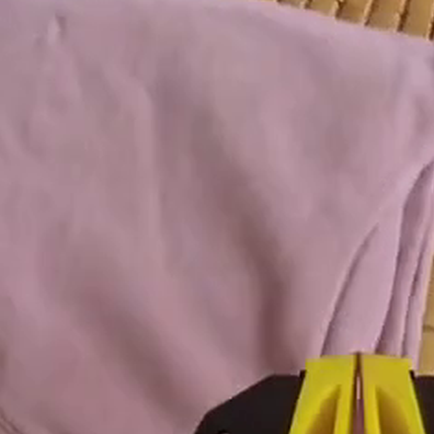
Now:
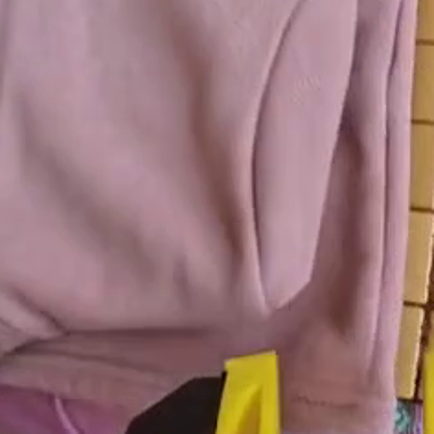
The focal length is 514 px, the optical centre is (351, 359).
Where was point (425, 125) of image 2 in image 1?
[430, 331]
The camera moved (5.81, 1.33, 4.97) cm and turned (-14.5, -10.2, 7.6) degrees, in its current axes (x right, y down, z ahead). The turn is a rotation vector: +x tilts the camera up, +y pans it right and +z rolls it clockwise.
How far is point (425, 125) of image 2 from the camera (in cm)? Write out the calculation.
Match in image 1: (430, 331)
Lens distortion: too large to triangulate
Depth by eye ≈ 24.7 cm
